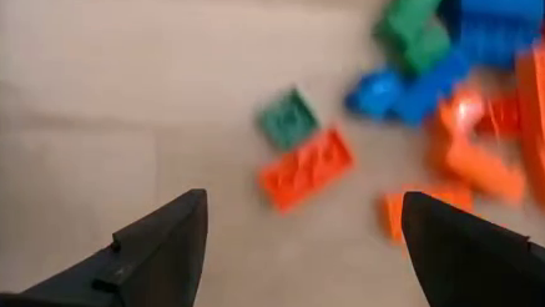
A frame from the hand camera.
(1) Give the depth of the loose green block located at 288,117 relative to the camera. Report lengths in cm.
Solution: Around 28.1cm.
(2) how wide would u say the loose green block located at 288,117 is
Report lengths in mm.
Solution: Best guess: 36mm.
